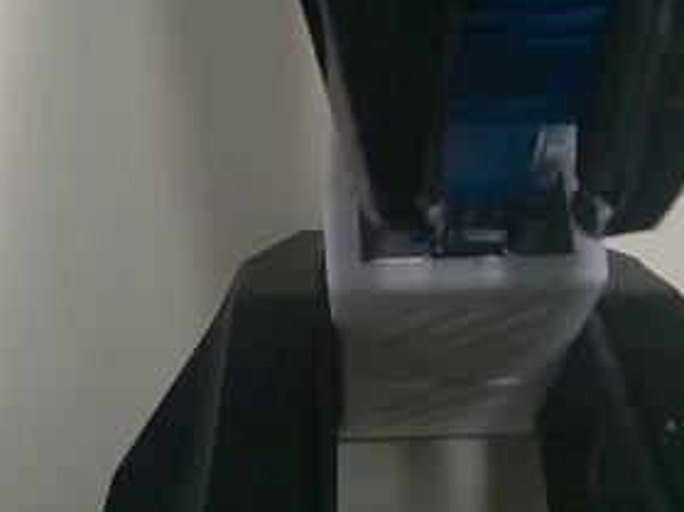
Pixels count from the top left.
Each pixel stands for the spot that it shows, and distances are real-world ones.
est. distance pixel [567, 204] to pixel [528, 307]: 0.8 cm
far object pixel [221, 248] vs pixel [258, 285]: pixel [221, 248]
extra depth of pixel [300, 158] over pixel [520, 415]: 2.3 cm
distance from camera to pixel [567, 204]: 7.1 cm
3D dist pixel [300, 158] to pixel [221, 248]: 1.4 cm
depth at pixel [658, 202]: 6.0 cm
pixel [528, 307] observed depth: 7.3 cm
